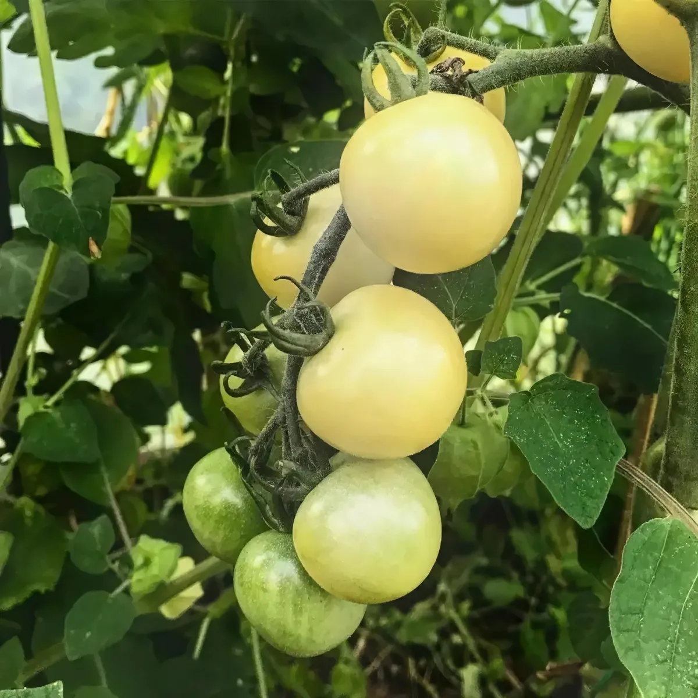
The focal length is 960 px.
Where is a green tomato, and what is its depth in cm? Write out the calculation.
Location: (370, 530)
Opposite edges: (314, 579), (426, 480)
Size in the image = √((426 - 314)² + (579 - 480)²) = 149 px
Real size ≈ 3.5 cm
Distance = focal length · real size / size in the image = 960 · 3.5 / 149 = 22.6 cm
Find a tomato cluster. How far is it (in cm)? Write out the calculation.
Location: (364, 371)
Opposite edges: (285, 648), (460, 53)
Size in the image = √((460 - 285)² + (648 - 53)²) = 620 px
Real size ≈ 14.1 cm
Distance = focal length · real size / size in the image = 960 · 14.1 / 620 = 21.8 cm
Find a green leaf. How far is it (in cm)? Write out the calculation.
Location: (566, 443)
Opposite edges: (538, 380), (597, 516)
Size in the image = √((597 - 538)² + (516 - 380)²) = 148 px
Real size ≈ 3.6 cm
Distance = focal length · real size / size in the image = 960 · 3.6 / 148 = 23.4 cm
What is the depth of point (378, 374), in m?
0.209
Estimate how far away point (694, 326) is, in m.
0.229
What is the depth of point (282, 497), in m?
0.241
